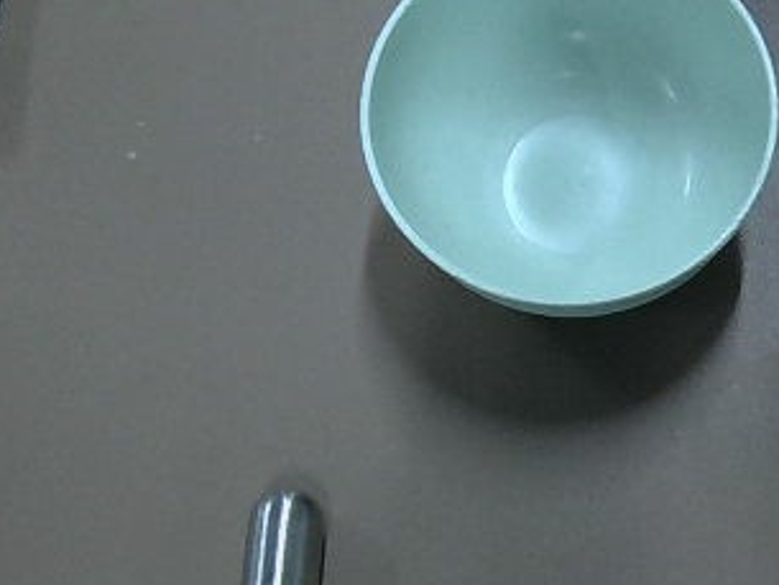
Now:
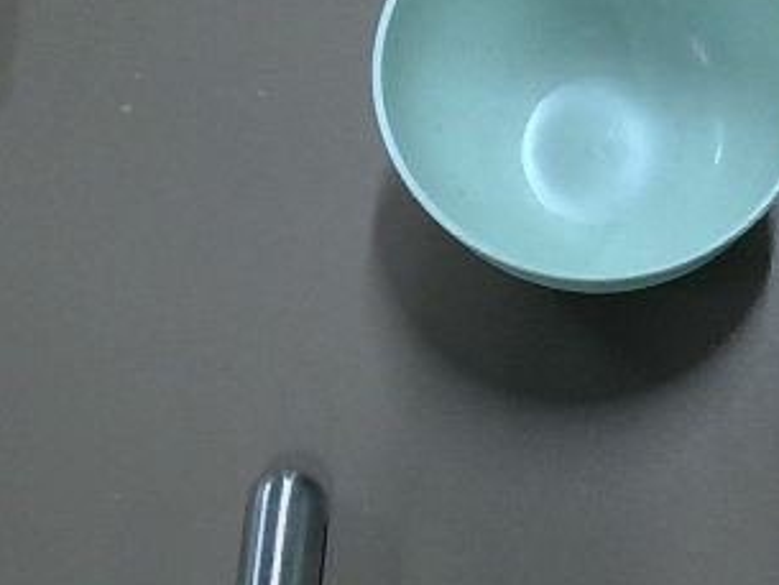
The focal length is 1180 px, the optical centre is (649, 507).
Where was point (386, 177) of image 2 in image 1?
[376, 214]
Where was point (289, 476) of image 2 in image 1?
[288, 496]
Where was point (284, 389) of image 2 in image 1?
[283, 415]
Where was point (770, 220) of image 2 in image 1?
[738, 246]
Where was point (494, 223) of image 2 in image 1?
[477, 254]
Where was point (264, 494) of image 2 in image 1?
[264, 514]
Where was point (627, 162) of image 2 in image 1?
[603, 194]
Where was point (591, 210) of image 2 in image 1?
[570, 240]
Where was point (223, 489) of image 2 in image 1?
[226, 510]
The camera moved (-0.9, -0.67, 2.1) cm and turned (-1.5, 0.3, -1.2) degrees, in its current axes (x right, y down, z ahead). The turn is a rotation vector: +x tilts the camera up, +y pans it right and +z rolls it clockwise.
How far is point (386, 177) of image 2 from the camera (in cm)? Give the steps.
Match in image 1: (376, 214)
Lens distortion: small
With the camera's turn undone = (376, 214) rotated by (1.5, -0.3, 1.2) degrees = (374, 175)
Parallax in x = 374 - 386 = -12 px
Pixels from centre = 374 - 649 = -275 px
Depth = (focal length × move right - pixels from centre × move ahead) / parallax = (1180 × (-0.9) - (-275) × 2.1) / (-12) = (-1062 - (-577.5)) / (-12) = -484.5 / (-12) = 40.4 cm
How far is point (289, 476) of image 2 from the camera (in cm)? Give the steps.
Match in image 1: (288, 496)
Lens distortion: small
With the camera's turn undone = (288, 496) rotated by (1.5, -0.3, 1.2) degrees = (282, 457)
Parallax in y = 457 - 476 = -19 px
Pixels from centre = 457 - 507 = -50 px
Depth = (focal length × move down - pixels from centre × move ahead) / parallax = (1180 × (-0.67) - (-50) × 2.1) / (-19) = (-790.6 - (-105)) / (-19) = -685.6 / (-19) = 36.1 cm
